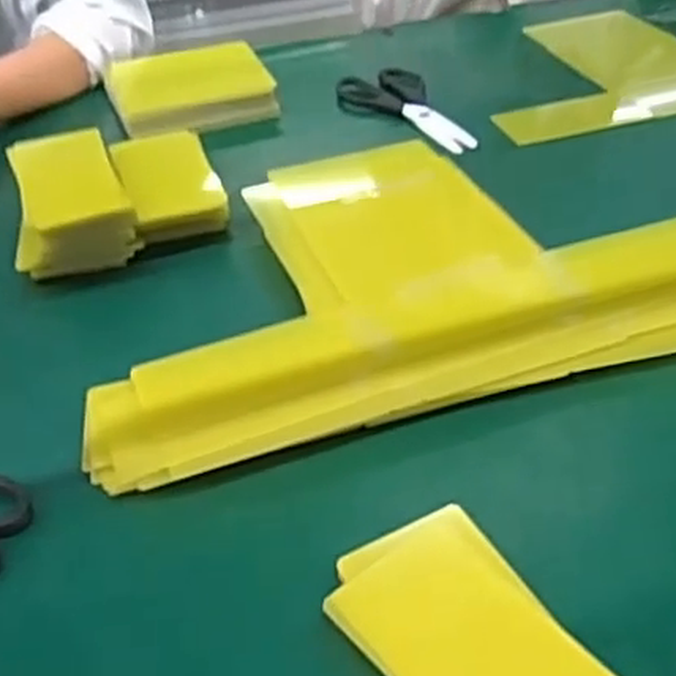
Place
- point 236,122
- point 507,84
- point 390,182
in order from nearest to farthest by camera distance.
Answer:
1. point 390,182
2. point 236,122
3. point 507,84

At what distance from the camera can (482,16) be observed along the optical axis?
1.079m

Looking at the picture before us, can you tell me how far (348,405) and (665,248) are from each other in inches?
9.75

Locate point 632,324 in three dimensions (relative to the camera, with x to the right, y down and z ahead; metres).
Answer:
(0.180, -0.008, 0.528)

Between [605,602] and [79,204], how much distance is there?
1.458ft

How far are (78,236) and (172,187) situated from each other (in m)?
0.096

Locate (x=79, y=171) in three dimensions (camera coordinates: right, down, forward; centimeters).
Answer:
(-19.2, -12.5, 68.1)

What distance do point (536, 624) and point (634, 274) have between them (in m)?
0.270

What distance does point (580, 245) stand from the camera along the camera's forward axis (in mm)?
595

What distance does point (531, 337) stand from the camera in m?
0.525

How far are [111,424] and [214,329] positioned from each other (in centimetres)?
19.7

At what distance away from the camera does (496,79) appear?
1086 mm

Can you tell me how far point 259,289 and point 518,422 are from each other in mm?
262

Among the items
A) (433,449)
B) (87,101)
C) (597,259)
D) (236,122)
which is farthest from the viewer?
(87,101)

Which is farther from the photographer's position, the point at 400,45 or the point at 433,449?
the point at 400,45

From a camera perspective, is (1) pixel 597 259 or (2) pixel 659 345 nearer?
(2) pixel 659 345

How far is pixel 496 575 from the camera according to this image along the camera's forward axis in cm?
40.2

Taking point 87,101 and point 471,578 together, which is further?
point 87,101

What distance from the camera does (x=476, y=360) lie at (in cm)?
51.8

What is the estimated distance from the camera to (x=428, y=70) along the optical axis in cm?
109.2

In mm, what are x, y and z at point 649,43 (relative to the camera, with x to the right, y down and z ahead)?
(418, -395, 1150)

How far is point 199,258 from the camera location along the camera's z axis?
0.690 meters

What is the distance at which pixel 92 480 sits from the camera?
0.482 metres
